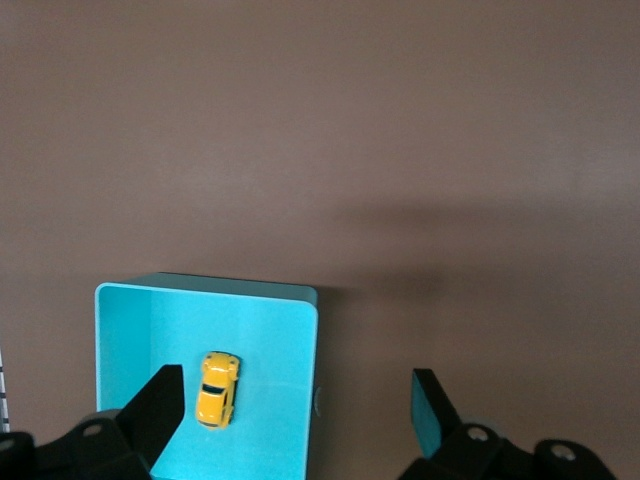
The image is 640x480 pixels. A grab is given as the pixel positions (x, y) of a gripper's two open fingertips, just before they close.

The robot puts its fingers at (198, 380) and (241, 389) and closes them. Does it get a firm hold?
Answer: Yes

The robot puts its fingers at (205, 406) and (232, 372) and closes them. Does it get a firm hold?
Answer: No

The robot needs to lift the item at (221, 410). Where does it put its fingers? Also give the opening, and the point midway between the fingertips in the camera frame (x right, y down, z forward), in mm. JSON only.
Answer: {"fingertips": [[197, 383], [241, 390]], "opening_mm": 61, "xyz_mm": [-140, 192, 521]}

